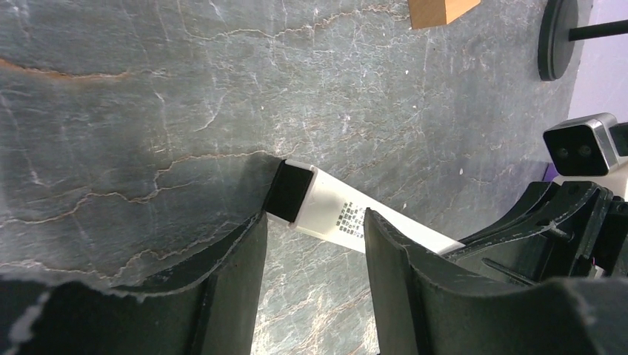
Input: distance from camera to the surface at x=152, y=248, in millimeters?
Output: around 120 mm
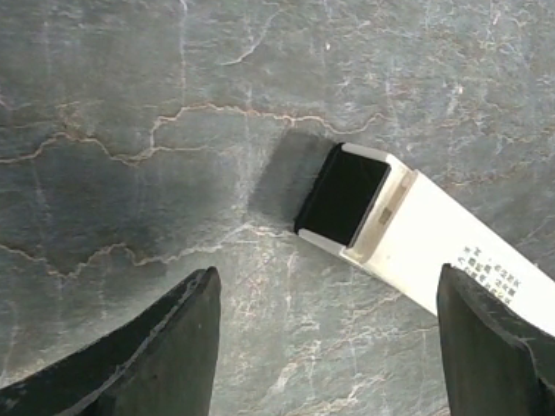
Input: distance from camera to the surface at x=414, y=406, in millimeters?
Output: around 230 mm
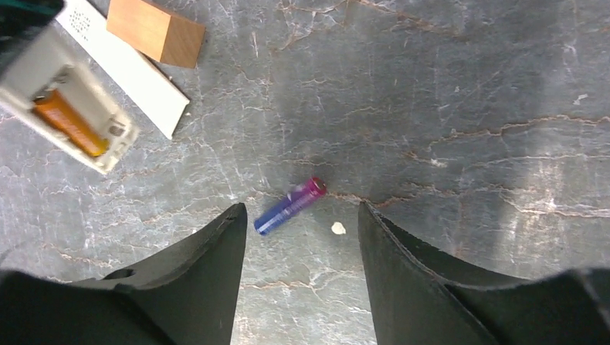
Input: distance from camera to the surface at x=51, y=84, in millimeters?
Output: around 119 mm
